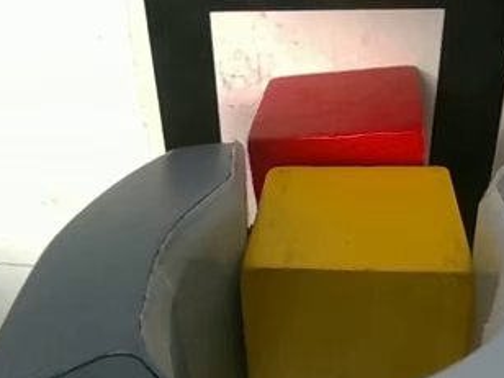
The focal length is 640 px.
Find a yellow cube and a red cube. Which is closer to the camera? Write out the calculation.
Yellow cube: pixel (357, 264), depth ≈ 11.0 cm
Red cube: pixel (336, 118), depth ≈ 14.8 cm
Depths: 11.0 < 14.8
Closer to the camera: yellow cube
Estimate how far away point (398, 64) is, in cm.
17.3
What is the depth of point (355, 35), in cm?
17.0
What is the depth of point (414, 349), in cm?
11.3
